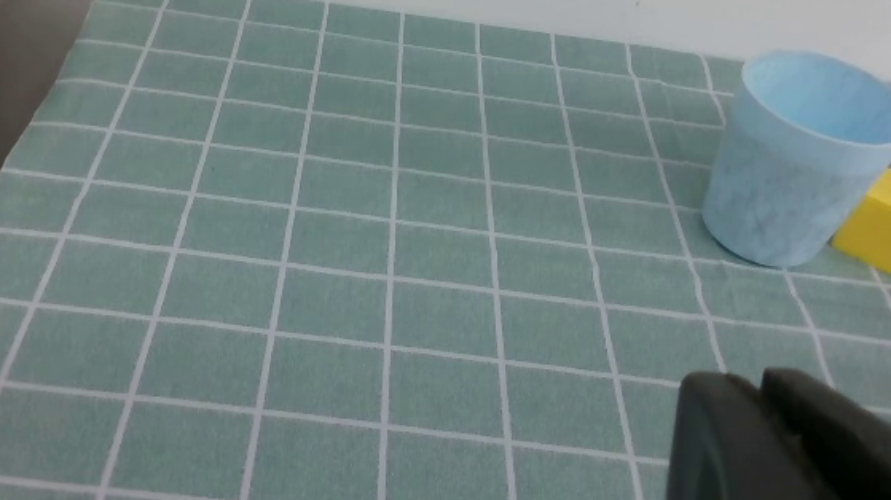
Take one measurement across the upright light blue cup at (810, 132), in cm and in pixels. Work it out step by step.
Real size ≈ 10.9 cm
Opposite edges: (771, 264), (832, 59)
Size in the image = √((832 − 771)² + (264 − 59)²) = 214 px
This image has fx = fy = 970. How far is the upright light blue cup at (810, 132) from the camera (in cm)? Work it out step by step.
Depth = focal length × real size / size in the image = 970 × 10.9 / 214 = 49.4 cm
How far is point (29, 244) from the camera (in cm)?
43.5
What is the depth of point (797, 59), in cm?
50.0
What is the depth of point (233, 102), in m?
0.546
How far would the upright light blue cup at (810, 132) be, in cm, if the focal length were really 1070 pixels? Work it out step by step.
Depth = focal length × real size / size in the image = 1070 × 10.9 / 214 = 54.5 cm
